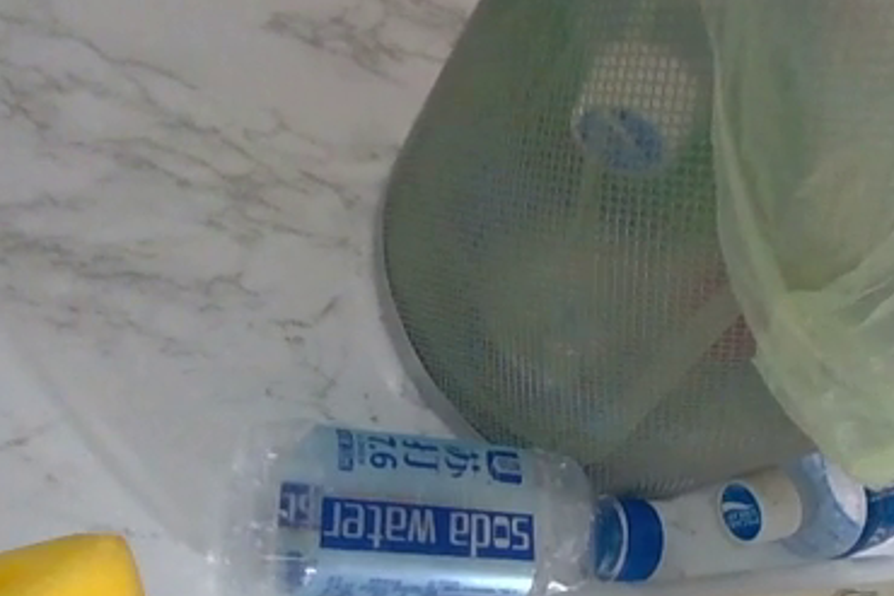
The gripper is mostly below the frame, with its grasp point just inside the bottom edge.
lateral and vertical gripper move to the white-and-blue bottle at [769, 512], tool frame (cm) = right: 8.8, then down: 20.3
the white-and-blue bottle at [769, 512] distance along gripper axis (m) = 0.235
